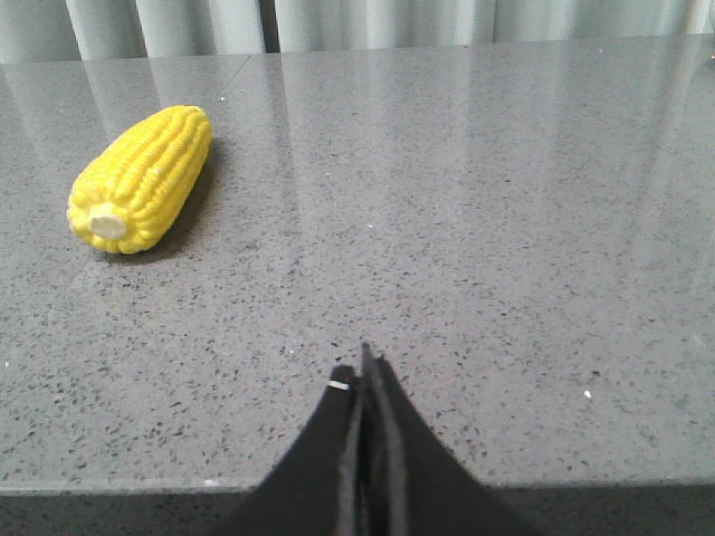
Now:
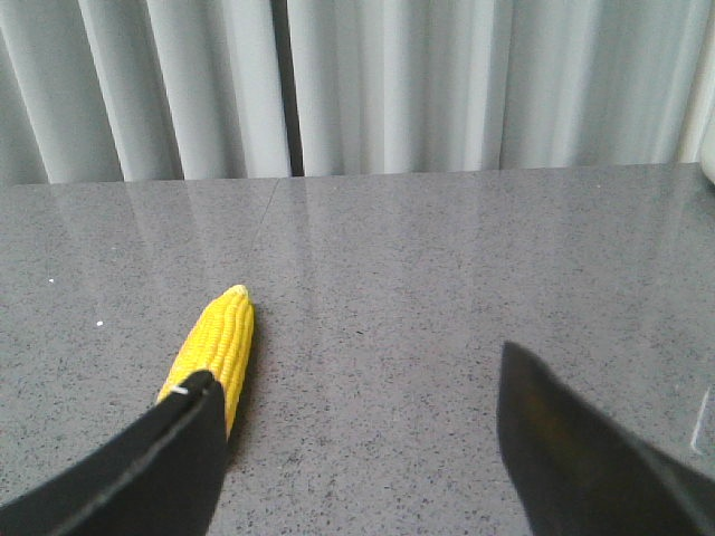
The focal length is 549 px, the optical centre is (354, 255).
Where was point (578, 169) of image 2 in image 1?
[577, 40]
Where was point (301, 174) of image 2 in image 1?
[276, 51]
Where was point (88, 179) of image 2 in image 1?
[42, 60]
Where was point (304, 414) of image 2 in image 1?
[267, 214]
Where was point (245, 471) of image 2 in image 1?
[192, 257]
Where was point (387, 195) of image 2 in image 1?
[369, 63]
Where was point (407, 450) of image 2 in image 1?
[385, 237]
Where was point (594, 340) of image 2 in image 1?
[602, 151]
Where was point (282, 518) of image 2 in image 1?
[233, 292]
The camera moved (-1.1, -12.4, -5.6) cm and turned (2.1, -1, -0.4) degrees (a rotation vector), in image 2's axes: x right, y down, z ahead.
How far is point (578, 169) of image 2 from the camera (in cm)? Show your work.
In image 1: (577, 40)
Lens distortion: small
Without the rotation = (577, 40) rotated by (-2.1, 1, 0.4) degrees = (587, 63)
Disparity in y = 63 - 169 = -106 px
Pixels from centre = 63 - 255 = -192 px
Depth = (focal length · move down - pixels from centre · move ahead) / disparity = (549 · (-12.4) - (-192) · (-5.6)) / (-106) = (-6807.6 - 1075.2) / (-106) = -7882.8 / (-106) = 74.4 cm
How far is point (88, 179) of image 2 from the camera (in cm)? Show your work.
In image 1: (42, 60)
Lens distortion: small
Without the rotation = (42, 60) rotated by (-2.1, 1, 0.4) degrees = (60, 82)
Disparity in y = 82 - 179 = -97 px
Pixels from centre = 82 - 255 = -173 px
Depth = (focal length · move down - pixels from centre · move ahead) / disparity = (549 · (-12.4) - (-173) · (-5.6)) / (-97) = (-6807.6 - 968.8) / (-97) = -7776.4 / (-97) = 80.2 cm
